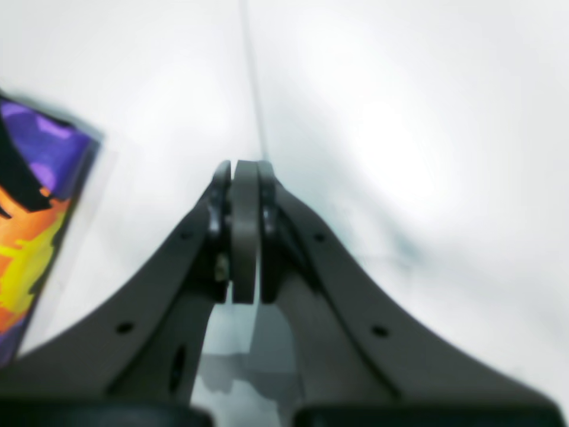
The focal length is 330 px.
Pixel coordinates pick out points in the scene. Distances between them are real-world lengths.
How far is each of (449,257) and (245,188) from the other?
11.5cm

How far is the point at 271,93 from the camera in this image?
167 millimetres

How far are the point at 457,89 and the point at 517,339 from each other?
121mm

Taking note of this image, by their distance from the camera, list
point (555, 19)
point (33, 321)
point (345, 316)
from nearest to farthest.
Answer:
point (345, 316), point (555, 19), point (33, 321)

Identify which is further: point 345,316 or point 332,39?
point 332,39

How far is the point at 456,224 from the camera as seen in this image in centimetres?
16.3

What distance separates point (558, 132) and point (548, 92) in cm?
1.8

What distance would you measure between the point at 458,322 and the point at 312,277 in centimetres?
12.7

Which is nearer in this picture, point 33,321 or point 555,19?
point 555,19

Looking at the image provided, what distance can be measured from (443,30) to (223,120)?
11.1 centimetres

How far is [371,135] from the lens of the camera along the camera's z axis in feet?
0.536

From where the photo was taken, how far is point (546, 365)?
16.5cm

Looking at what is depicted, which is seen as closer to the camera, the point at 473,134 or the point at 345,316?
the point at 345,316

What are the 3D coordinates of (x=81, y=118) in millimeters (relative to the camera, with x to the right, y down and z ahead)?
(-121, -56, 182)

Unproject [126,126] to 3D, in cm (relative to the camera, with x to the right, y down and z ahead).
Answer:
(-9.1, -5.0, 17.8)

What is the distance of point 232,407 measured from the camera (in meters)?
0.187

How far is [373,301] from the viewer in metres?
0.067

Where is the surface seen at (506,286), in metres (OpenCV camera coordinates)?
(0.103, 0.034, 0.164)

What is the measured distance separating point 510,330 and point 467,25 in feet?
0.469

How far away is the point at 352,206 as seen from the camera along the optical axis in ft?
0.550

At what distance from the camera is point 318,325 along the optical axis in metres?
0.072

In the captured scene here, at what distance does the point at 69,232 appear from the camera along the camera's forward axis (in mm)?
190

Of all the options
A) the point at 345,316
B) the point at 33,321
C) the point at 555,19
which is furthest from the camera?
the point at 33,321
